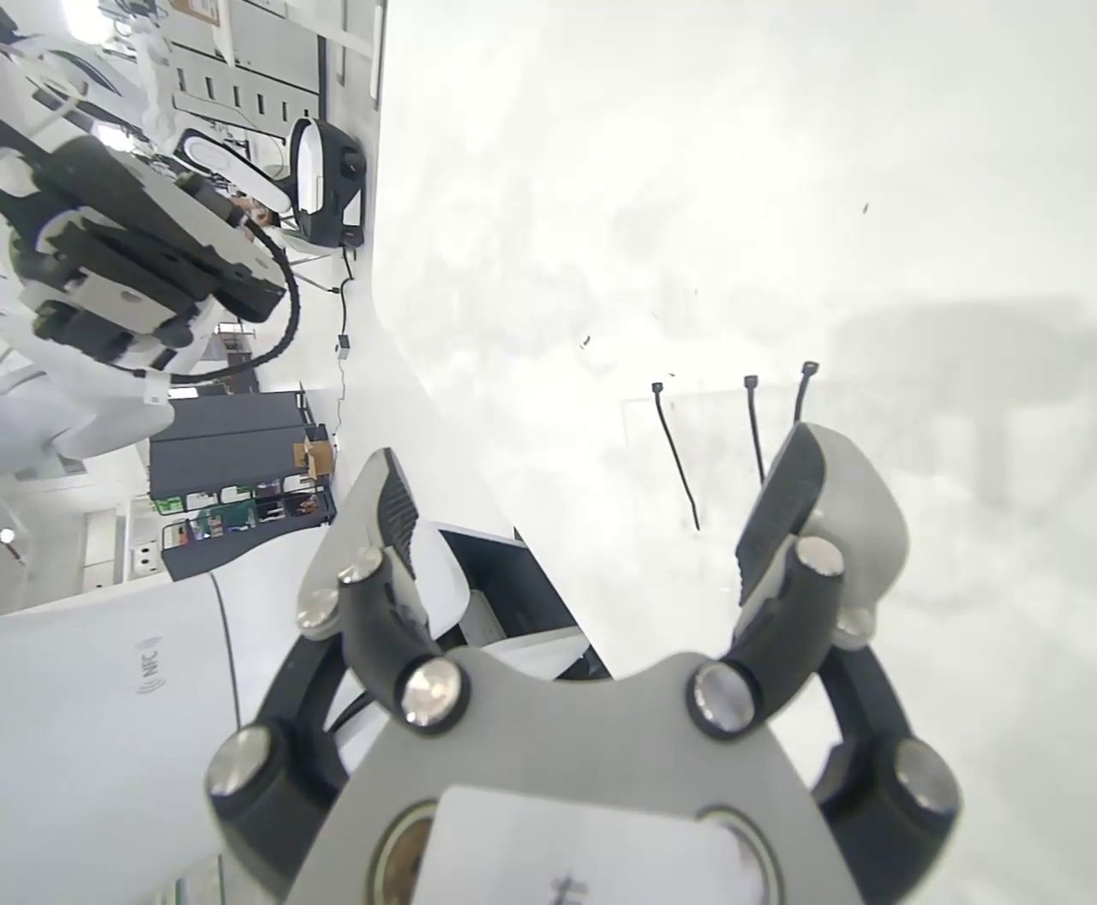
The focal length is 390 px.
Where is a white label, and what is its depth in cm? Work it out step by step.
Pixel: (497, 847)
Edges: (428, 845), (739, 845)
Apparent span = 739 − 428 = 311 px
Actual span ≈ 3.7 cm
Distance from the camera = focal length × actual span / apparent span = 390 × 3.7 / 311 = 4.6 cm
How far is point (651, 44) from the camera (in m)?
0.207
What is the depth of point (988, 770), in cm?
14.2
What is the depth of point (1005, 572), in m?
0.134
